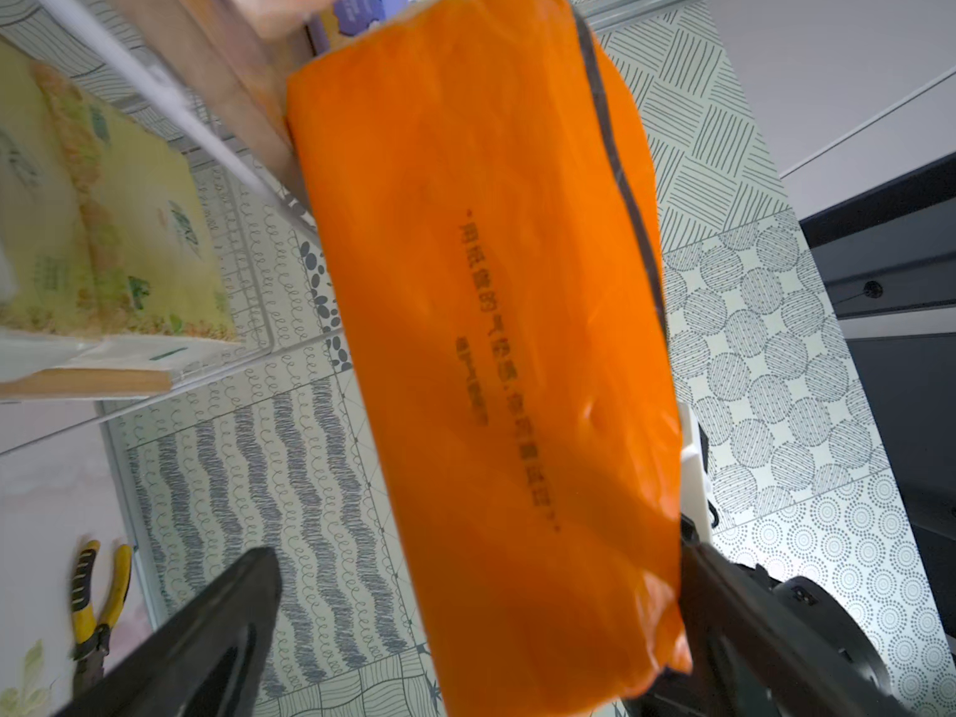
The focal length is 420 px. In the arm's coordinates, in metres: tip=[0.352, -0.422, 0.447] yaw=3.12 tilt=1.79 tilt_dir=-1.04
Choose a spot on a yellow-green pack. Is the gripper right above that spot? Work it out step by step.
Yellow-green pack: pixel (49, 213)
Going straight down, the gripper lands at: (446, 585)
Offset right in the picture ≈ -0.154 m
Offset up in the picture ≈ 0.053 m
Picture right, in the arm's axes = (cos(yaw), sin(yaw)) = (cos(3.12), sin(3.12)) = (-1.000, 0.022)
Picture up, in the arm's axes = (-sin(yaw), cos(yaw)) = (-0.022, -1.000)
Move = offset right × picture right + offset up × picture up = -0.154 × (-1.000, 0.022) + 0.053 × (-0.022, -1.000) = (0.153, -0.056) m
Goal = tip + move = (0.352, -0.422) + (0.153, -0.056) = (0.505, -0.478) m
Distance to move = √(0.153² + (-0.056)²) = 0.163 m
Lined up (within 0.02 m)? 0.163 ≥ 0.02, so no
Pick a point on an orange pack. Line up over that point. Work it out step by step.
Orange pack: pixel (491, 292)
Going straight down, the gripper lands at: (446, 585)
Offset right in the picture ≈ -0.051 m (measured parallel to the ground, though from here the point appears right of the landing spot)
Offset up in the picture ≈ -0.015 m (measured parallel to the ground, though from here the point appears above the landing spot)
Picture right, in the arm's axes = (cos(yaw), sin(yaw)) = (cos(3.12), sin(3.12)) = (-1.000, 0.022)
Picture up, in the arm's axes = (-sin(yaw), cos(yaw)) = (-0.022, -1.000)
Move = offset right × picture right + offset up × picture up = -0.051 × (-1.000, 0.022) + (-0.015) × (-0.022, -1.000) = (0.051, 0.014) m
Goal = tip + move = (0.352, -0.422) + (0.051, 0.014) = (0.403, -0.408) m
Distance to move = √(0.051² + 0.014²) = 0.053 m
Lined up before the move (within 0.02 m)? 0.053 ≥ 0.02, so no
